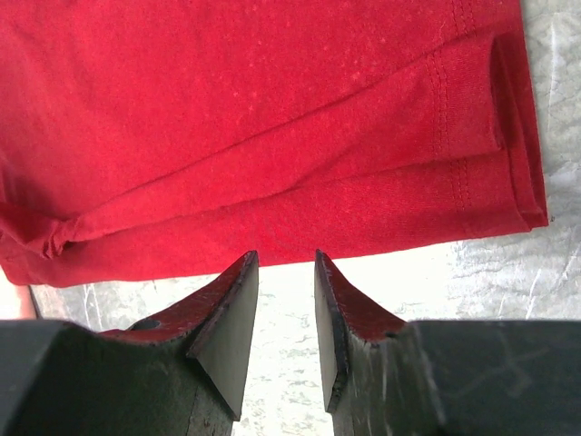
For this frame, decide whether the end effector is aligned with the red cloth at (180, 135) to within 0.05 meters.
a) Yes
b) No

b

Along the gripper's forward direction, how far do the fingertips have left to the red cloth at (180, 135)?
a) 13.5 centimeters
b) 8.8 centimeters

a

